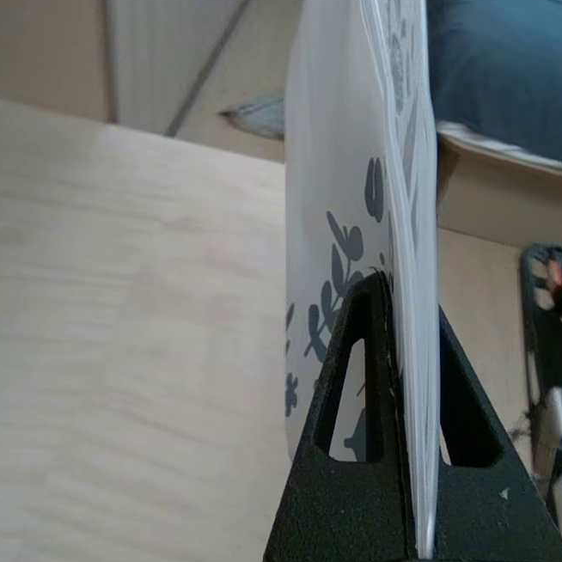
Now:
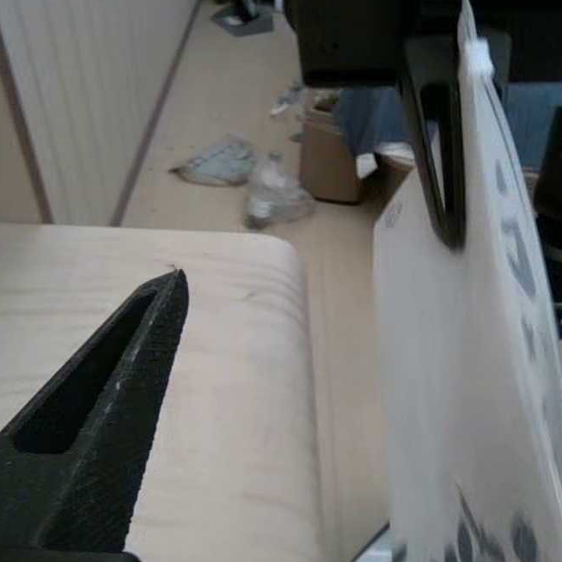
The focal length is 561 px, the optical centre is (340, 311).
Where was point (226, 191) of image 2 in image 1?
[273, 143]
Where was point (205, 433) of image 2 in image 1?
[245, 356]
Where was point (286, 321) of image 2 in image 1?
hidden
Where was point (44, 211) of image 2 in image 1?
[111, 111]
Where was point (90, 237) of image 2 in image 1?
[153, 146]
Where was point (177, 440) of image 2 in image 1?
[216, 358]
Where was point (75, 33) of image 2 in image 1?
out of view
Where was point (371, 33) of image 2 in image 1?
out of view
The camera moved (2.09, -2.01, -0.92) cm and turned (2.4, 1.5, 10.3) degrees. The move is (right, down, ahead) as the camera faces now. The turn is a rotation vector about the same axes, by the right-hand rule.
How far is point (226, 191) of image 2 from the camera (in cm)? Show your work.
Match in image 1: (273, 143)
Lens distortion: small
Without the rotation = (273, 143) rotated by (-2.4, -1.5, -10.3) degrees = (232, 183)
Shift in y = 183 − 191 = -8 px, too small to triangulate
Depth ≈ 167.2 cm
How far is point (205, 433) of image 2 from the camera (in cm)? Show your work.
Match in image 1: (245, 356)
Lens distortion: small
Without the rotation = (245, 356) rotated by (-2.4, -1.5, -10.3) degrees = (241, 398)
Shift in x = 241 − 205 = 36 px
Pixels from centre = 241 − 340 = -99 px
Depth = (focal length × move right − pixels from centre × move ahead) ÷ shift = (561 × 2.09 − (-99) × (-0.92)) ÷ 36 = (1172.49 − 91.08) ÷ 36 = 1081.41 ÷ 36 = 30.0 cm
